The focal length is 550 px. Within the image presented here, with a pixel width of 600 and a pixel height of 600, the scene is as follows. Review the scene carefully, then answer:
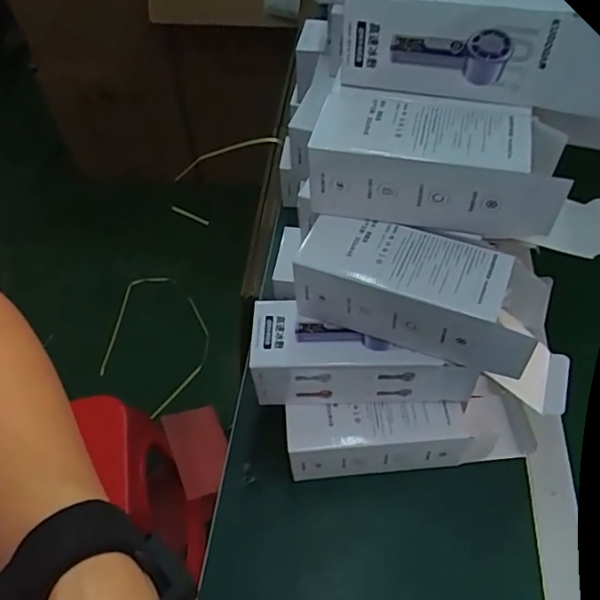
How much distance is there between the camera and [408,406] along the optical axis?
20.02 inches

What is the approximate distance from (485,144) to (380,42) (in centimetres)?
11.5

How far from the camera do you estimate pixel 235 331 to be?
5.533ft

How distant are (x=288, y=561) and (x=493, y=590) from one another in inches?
8.10

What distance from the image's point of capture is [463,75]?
0.43 meters

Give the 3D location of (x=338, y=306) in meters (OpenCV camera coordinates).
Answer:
(0.033, 0.006, 0.465)

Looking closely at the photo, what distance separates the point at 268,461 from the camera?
55.2 cm

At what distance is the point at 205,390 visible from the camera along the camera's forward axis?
1751 millimetres

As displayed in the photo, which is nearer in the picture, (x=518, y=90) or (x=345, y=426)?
(x=518, y=90)

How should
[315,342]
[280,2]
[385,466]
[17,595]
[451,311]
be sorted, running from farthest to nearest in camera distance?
1. [280,2]
2. [385,466]
3. [315,342]
4. [451,311]
5. [17,595]

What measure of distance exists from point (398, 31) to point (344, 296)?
0.21 meters

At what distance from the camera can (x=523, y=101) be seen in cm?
42.2

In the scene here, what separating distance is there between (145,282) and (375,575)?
1300 millimetres

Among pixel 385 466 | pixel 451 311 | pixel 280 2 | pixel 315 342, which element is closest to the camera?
pixel 451 311

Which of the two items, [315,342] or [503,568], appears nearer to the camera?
[315,342]

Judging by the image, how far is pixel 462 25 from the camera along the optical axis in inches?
15.61

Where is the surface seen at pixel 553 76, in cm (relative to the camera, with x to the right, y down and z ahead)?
(18.8, -16.5, 40.9)

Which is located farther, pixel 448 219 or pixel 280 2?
pixel 280 2

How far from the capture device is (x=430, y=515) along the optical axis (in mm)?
546

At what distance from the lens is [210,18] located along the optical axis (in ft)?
4.58

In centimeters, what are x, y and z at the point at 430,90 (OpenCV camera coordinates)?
(10.4, -16.7, 44.0)

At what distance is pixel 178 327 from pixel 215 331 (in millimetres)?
132

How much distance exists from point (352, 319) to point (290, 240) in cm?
13.6
